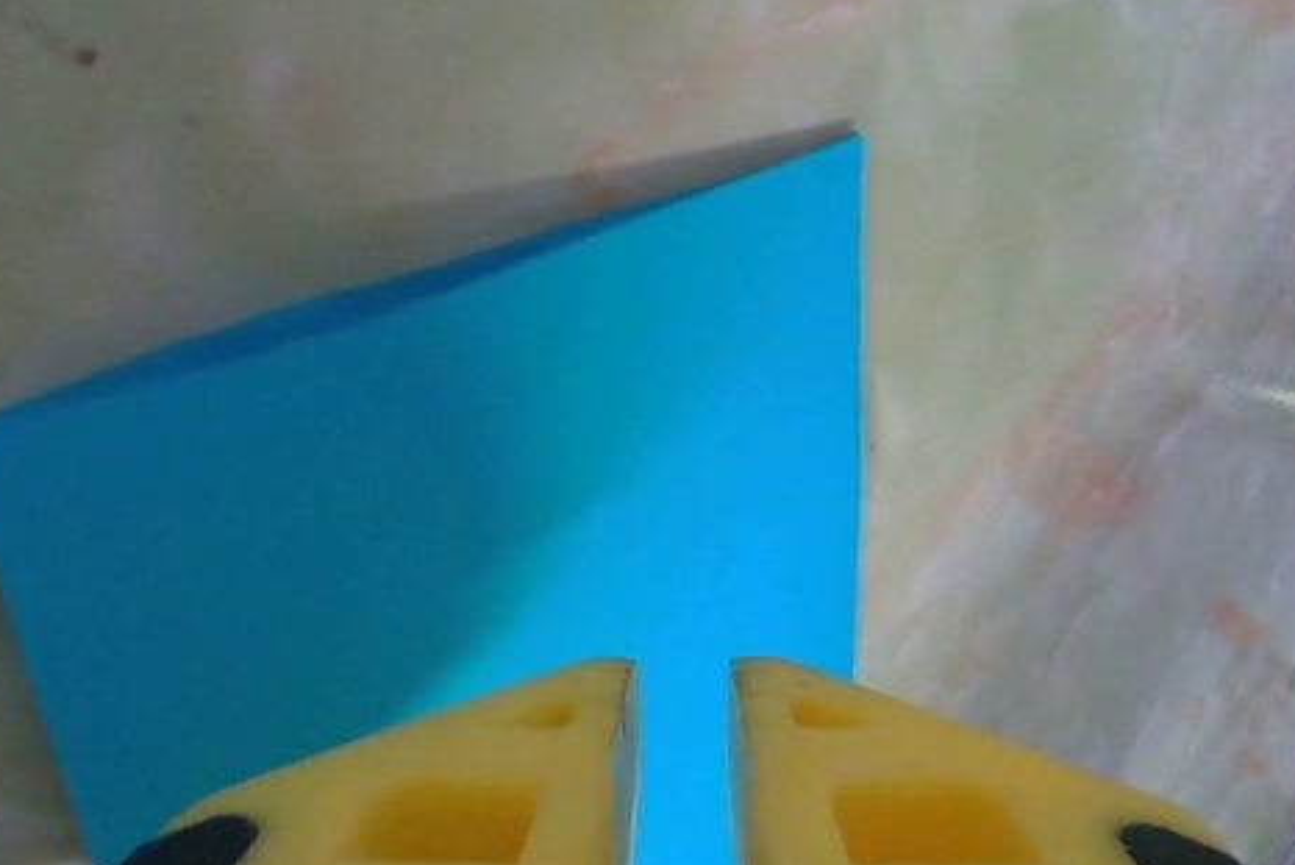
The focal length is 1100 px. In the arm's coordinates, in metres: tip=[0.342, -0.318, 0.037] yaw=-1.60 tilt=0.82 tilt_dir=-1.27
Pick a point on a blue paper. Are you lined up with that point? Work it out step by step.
Blue paper: at (340, 515)
Going straight down, the gripper lands at: (533, 554)
Gap right in the image ≈ -0.020 m
Gap up in the image ≈ 0.012 m
Image right, in the arm's axes = (cos(yaw), sin(yaw)) = (cos(-1.60), sin(-1.60)) = (-0.029, -1.000)
Image up, in the arm's axes = (-sin(yaw), cos(yaw)) = (1.000, -0.029)
Move = gap right × image right + gap up × image up = -0.020 × (-0.029, -1.000) + 0.012 × (1.000, -0.029) = (0.013, 0.020) m
Target = tip + move = (0.342, -0.318) + (0.013, 0.020) = (0.355, -0.298) m
Distance to move = √(0.013² + 0.020²) = 0.024 m
Lined up (within 0.02 m)? 0.024 ≥ 0.02, so no
